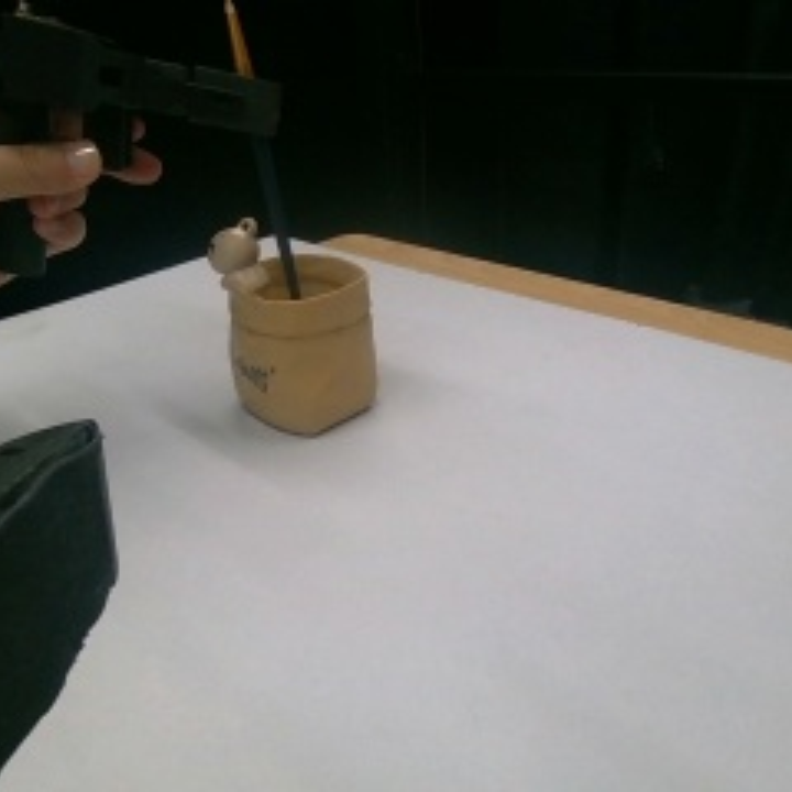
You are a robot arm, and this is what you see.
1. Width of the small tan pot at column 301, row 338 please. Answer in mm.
74 mm.
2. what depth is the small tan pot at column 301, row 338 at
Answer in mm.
357 mm.
